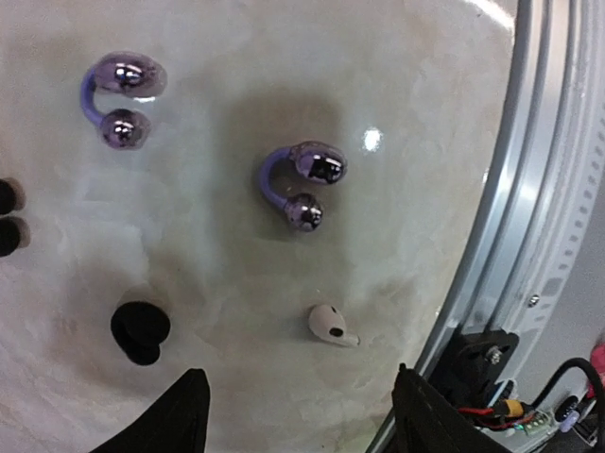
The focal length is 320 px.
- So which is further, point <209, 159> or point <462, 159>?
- Point <462, 159>
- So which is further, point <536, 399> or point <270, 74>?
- Point <536, 399>
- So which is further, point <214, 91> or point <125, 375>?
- Point <125, 375>
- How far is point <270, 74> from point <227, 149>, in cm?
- 2.8 centimeters
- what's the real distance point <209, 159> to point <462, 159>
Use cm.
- 10.4 centimeters
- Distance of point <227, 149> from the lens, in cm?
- 10.1 centimeters
